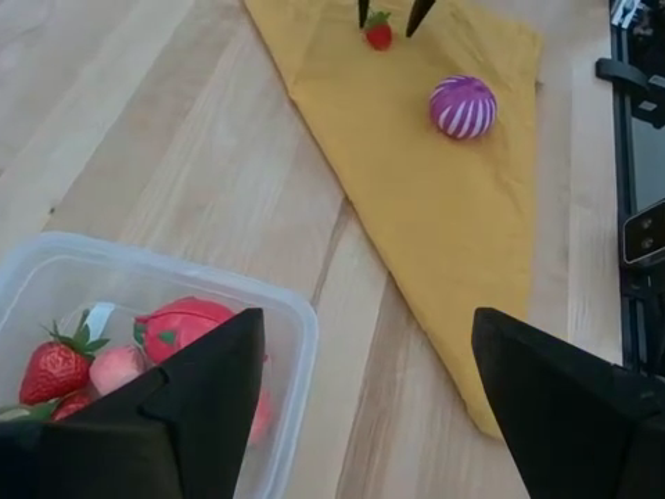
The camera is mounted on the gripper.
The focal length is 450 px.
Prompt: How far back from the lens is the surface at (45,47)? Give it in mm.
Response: 366

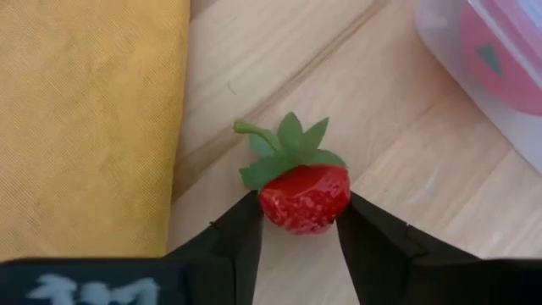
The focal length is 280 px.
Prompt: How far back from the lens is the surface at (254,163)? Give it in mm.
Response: 105

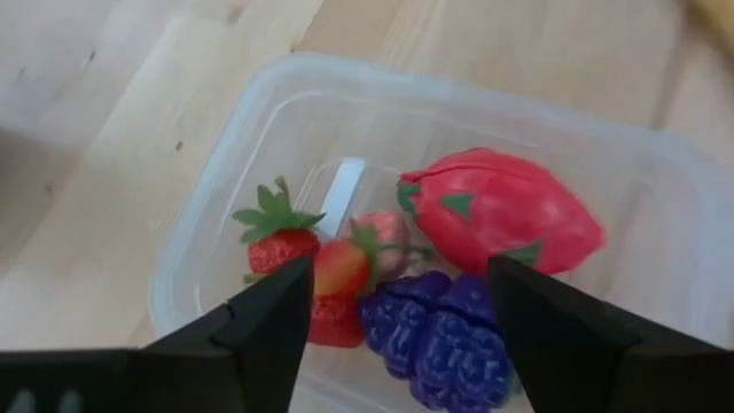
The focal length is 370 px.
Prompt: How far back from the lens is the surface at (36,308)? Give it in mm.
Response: 194

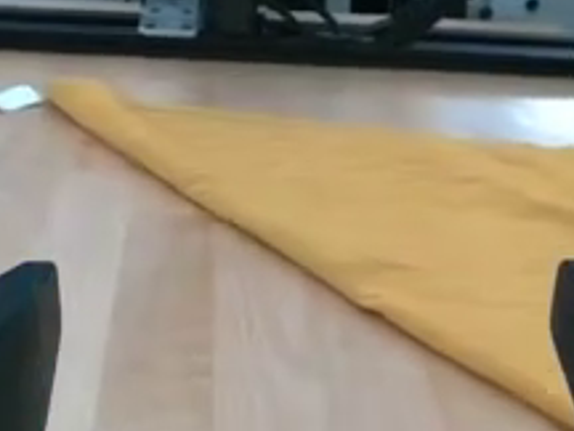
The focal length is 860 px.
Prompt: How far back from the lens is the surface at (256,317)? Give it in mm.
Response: 410

